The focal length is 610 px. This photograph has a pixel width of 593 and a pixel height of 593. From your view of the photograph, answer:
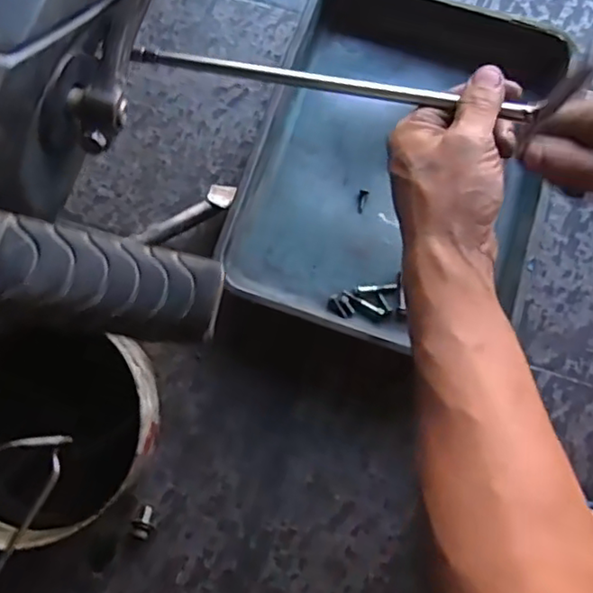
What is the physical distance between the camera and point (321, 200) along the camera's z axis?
60.6cm

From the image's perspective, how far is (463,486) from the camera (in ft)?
1.03

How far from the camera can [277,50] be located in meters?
0.63

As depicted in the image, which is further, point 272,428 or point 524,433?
point 272,428

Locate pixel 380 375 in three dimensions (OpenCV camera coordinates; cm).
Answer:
(7.5, 6.6, 58.2)

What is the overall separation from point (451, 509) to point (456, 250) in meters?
0.13

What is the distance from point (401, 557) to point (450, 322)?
0.31 meters

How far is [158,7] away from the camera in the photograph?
24.72 inches

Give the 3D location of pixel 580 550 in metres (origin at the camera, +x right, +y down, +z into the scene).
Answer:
(0.130, 0.113, 0.314)

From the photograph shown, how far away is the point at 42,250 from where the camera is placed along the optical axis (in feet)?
0.63

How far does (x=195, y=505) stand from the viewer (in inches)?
22.27

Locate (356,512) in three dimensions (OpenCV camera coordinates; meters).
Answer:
(0.050, 0.180, 0.573)

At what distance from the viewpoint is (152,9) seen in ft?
2.06

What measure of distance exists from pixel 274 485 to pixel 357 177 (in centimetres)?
29.5

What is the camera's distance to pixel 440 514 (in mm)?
317

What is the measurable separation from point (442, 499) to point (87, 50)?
11.53 inches

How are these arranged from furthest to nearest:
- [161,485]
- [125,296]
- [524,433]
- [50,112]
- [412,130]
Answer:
[161,485] → [412,130] → [524,433] → [50,112] → [125,296]

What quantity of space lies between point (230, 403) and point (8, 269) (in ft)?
1.32

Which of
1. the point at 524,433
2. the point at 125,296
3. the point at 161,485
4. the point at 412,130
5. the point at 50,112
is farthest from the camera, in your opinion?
the point at 161,485

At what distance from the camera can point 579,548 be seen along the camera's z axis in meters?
0.31

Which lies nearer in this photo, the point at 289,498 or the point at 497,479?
the point at 497,479

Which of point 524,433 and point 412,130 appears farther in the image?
point 412,130

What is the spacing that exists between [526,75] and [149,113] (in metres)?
0.39
